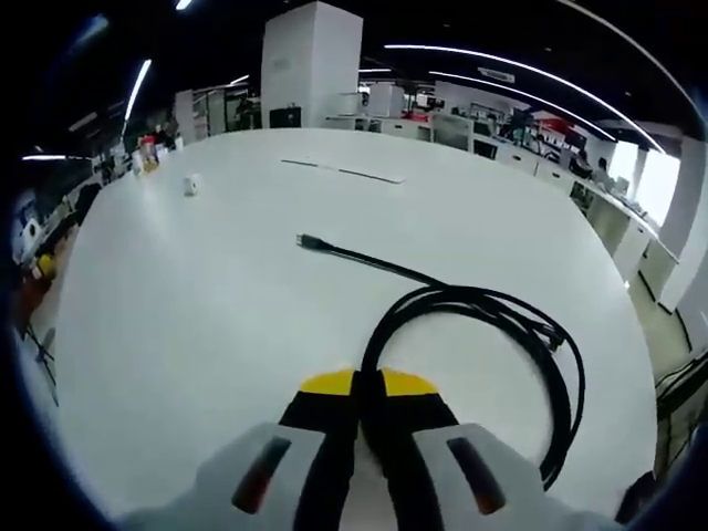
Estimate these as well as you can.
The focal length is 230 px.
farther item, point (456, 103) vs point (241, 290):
point (456, 103)
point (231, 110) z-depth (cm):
508.6
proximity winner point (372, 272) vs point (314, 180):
point (372, 272)
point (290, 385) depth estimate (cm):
11.7
